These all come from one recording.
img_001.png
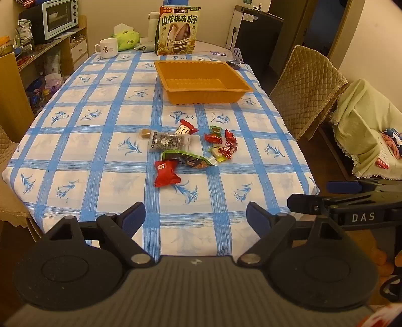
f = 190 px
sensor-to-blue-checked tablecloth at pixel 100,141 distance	392 millimetres.
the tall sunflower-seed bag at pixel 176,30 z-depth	688 millimetres.
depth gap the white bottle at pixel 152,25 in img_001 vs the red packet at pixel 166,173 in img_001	453 millimetres.
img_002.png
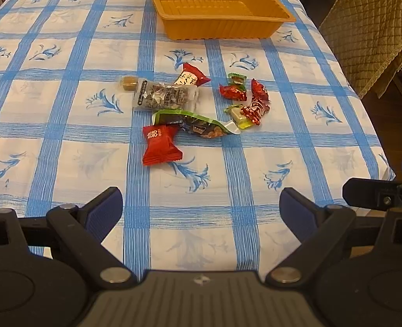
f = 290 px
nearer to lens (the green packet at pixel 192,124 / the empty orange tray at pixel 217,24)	The green packet.
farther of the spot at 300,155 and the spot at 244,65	The spot at 244,65.
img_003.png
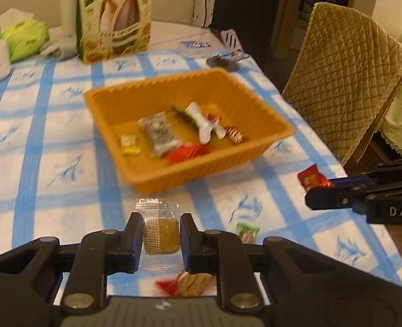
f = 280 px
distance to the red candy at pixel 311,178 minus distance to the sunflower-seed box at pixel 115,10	-328 millimetres.
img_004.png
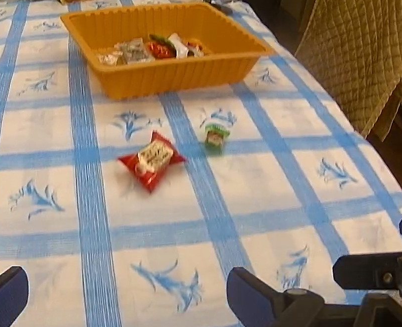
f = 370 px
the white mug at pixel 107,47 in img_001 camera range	655 millimetres.
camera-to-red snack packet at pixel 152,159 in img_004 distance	376 millimetres.
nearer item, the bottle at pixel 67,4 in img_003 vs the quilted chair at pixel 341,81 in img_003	The bottle.
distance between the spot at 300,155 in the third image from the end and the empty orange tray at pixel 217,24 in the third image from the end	273 millimetres.
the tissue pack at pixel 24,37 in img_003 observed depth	583 millimetres.
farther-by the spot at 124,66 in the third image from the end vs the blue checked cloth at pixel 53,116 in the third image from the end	75 millimetres.
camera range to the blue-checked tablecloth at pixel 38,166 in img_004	373 millimetres.
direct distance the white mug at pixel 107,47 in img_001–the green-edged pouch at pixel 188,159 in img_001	682 millimetres.
